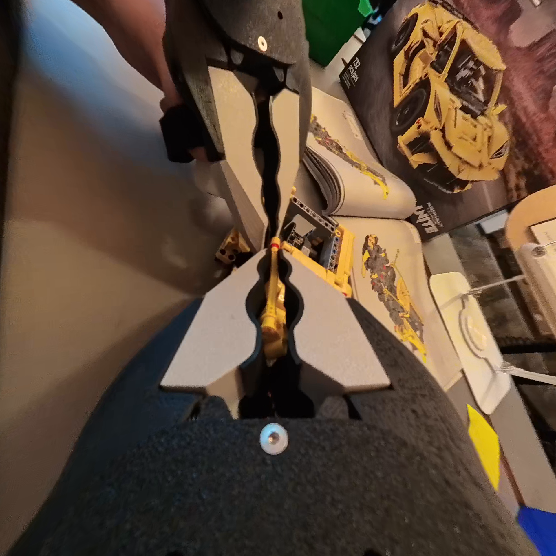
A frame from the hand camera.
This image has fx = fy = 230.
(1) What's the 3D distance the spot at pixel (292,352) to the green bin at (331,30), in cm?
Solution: 56.4 cm
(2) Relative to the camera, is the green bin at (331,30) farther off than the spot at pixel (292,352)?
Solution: yes
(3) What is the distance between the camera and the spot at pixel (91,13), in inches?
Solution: 6.0 in
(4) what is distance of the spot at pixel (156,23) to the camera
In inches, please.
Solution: 5.1 in
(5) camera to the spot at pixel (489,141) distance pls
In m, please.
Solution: 0.337 m
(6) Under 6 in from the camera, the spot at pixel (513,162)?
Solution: no
